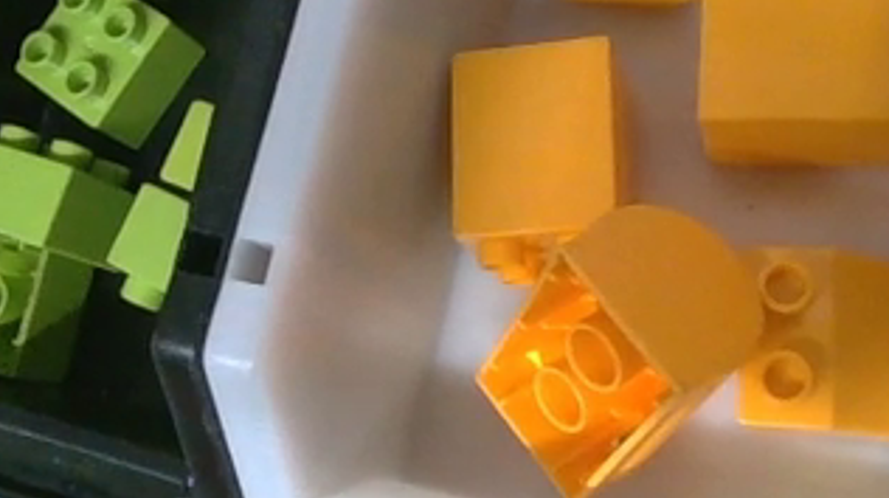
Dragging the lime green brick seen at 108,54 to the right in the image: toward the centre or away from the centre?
toward the centre
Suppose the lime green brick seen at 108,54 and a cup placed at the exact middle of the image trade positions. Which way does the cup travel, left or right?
left
